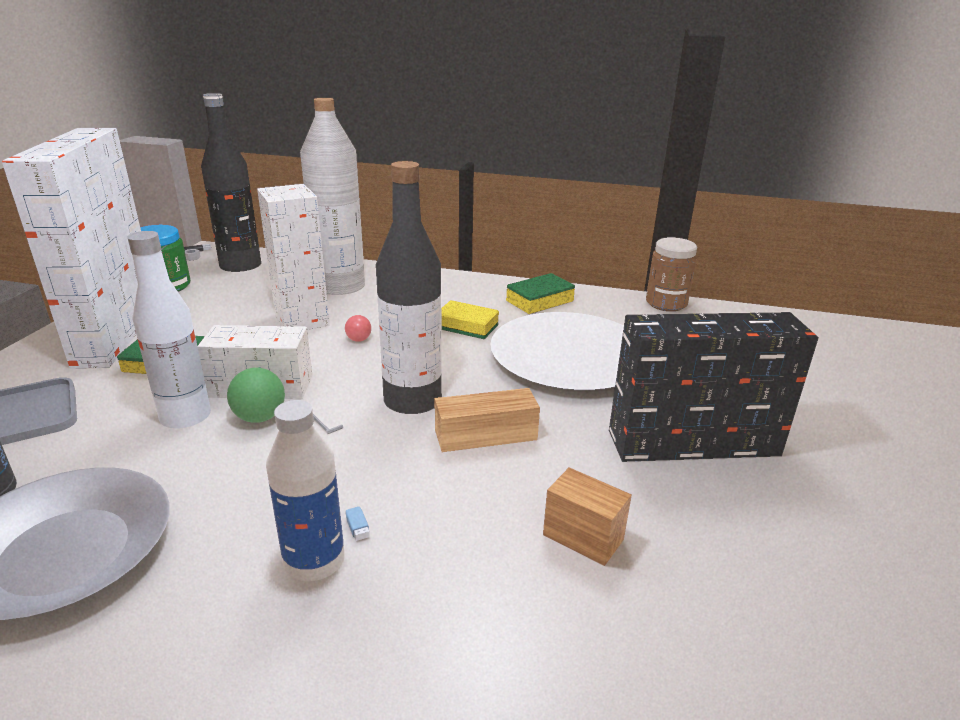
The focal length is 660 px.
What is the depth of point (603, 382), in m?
0.888
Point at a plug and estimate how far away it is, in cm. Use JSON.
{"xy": [357, 523], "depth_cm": 65.0}
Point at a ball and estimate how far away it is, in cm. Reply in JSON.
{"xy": [255, 394], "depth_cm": 77.4}
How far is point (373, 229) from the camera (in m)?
4.163
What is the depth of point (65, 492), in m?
0.676
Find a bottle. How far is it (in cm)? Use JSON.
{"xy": [409, 302], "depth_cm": 76.0}
